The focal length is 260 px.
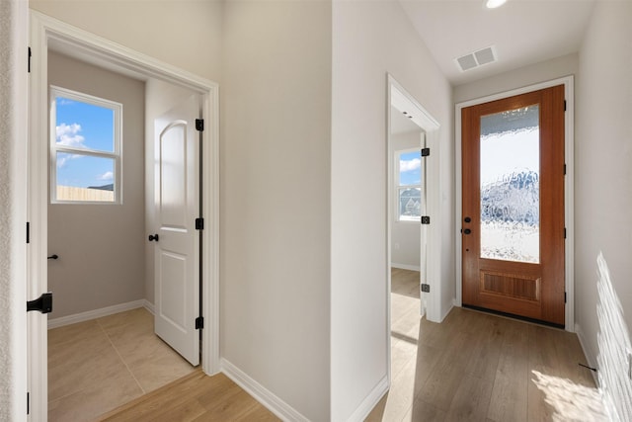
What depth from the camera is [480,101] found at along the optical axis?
3.11 meters

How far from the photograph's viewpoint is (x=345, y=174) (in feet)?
4.76

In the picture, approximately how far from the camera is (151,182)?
320cm

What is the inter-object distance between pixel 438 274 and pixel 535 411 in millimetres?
1324

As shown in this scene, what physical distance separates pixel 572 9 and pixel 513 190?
159cm

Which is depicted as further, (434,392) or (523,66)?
(523,66)

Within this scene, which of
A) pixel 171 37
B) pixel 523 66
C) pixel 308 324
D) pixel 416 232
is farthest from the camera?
pixel 416 232

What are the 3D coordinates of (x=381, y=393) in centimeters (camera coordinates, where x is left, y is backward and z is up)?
(-44, -176, -122)

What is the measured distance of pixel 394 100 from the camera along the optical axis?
7.09 ft

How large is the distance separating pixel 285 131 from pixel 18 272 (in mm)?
1288

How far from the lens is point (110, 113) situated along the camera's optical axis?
125 inches

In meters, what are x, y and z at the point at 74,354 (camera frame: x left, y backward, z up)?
(2.07, -2.27, -1.23)

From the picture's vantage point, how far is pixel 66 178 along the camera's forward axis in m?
2.91

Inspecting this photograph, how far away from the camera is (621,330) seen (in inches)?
57.2

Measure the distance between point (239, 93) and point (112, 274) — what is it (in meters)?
2.76

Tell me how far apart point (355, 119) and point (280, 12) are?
797 millimetres

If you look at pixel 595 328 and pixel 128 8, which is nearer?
pixel 128 8

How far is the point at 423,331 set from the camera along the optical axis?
2641 millimetres

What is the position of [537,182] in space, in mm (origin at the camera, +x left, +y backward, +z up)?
(-2324, -2770, 300)

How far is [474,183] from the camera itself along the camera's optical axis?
10.2ft

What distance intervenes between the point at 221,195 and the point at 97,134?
2272 mm

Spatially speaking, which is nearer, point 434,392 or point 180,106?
point 434,392

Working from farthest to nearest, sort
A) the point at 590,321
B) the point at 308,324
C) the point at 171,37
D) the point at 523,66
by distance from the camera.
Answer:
the point at 523,66, the point at 590,321, the point at 171,37, the point at 308,324
